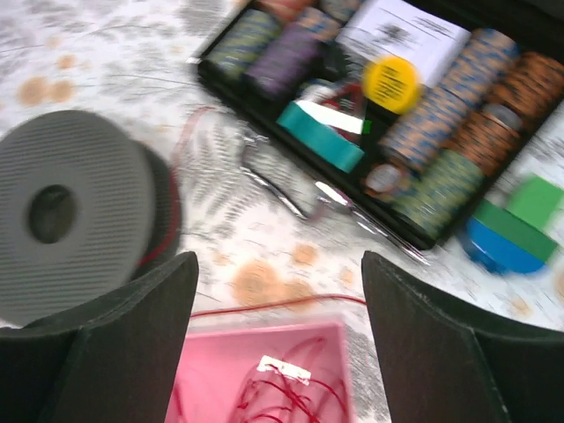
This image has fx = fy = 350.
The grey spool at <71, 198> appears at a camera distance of 314 mm.
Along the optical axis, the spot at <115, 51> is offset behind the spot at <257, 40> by 80 mm.
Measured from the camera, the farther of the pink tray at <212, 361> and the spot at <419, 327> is the pink tray at <212, 361>.
